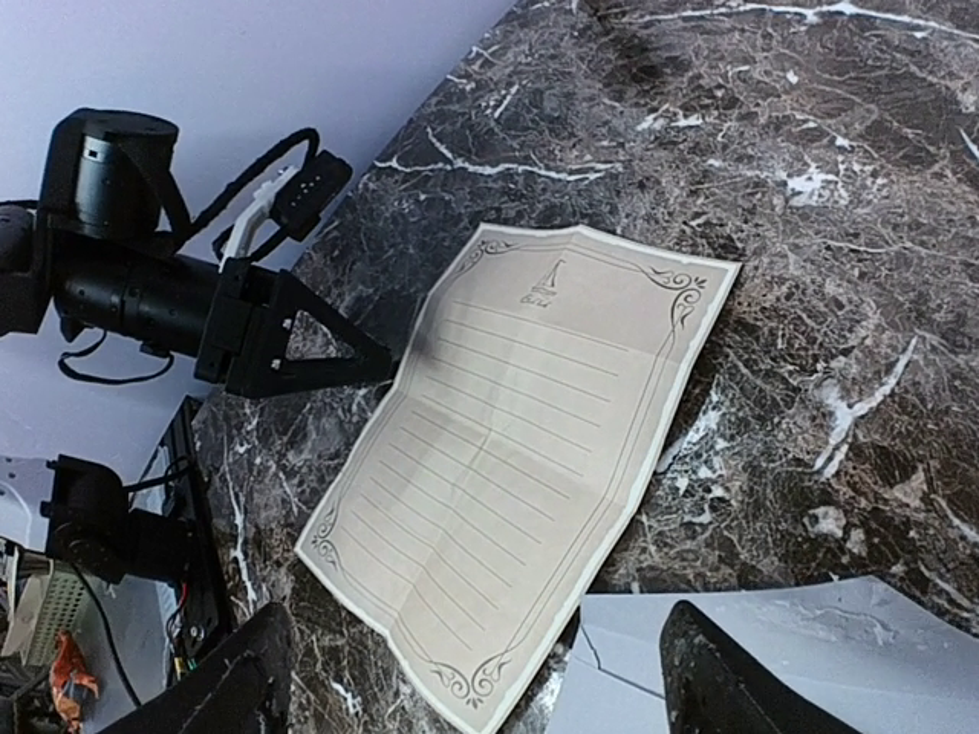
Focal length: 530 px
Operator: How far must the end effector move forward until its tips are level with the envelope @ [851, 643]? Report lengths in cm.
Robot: 1.9 centimetres
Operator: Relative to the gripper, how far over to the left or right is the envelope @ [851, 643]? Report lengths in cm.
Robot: 13.4 centimetres right
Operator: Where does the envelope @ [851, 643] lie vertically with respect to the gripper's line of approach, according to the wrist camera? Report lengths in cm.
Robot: 5.9 centimetres down
